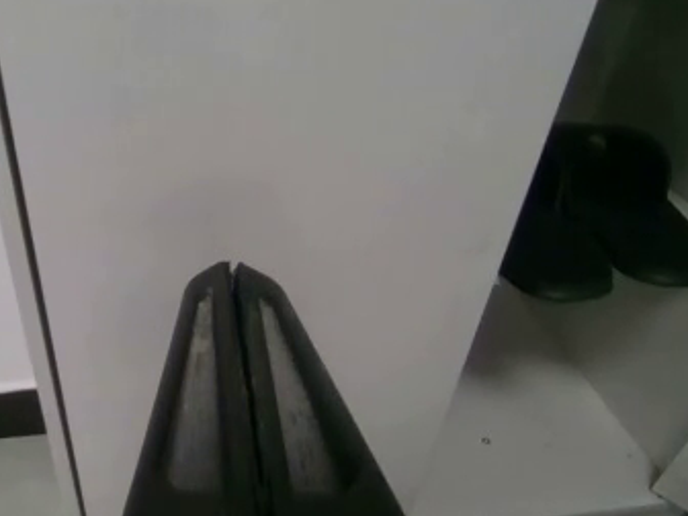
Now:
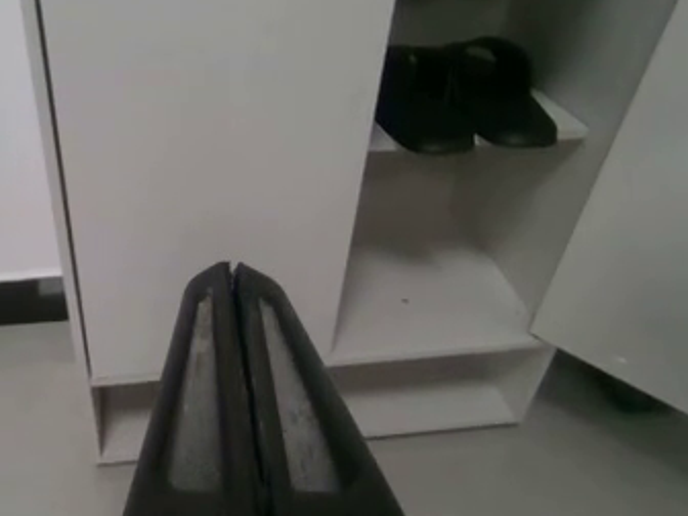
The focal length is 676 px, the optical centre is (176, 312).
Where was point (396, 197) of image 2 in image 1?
hidden
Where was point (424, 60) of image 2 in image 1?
hidden
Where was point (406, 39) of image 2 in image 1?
hidden
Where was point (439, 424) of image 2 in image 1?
out of view
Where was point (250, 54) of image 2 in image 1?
[325, 213]
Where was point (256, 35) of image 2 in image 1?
[336, 189]
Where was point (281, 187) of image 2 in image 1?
[355, 369]
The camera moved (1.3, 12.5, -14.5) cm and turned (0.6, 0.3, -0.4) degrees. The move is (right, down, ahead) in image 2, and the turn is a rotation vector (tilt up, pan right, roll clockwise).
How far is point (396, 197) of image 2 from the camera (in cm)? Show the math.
Match in image 1: hidden, so can't triangulate
Estimated depth ≈ 81.1 cm
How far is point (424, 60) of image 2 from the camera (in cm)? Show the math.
Match in image 1: hidden, so can't triangulate
Estimated depth ≈ 63.8 cm
